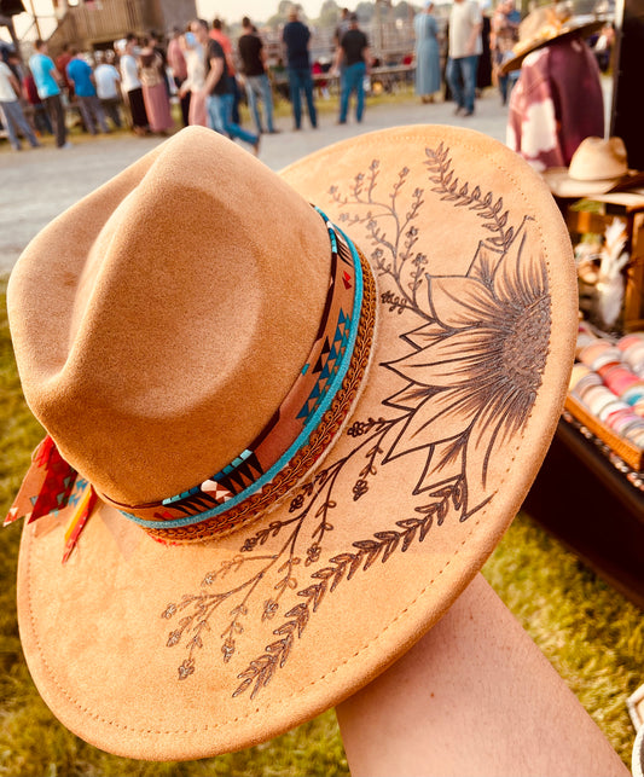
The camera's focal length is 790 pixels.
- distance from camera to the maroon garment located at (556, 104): 2.87 m
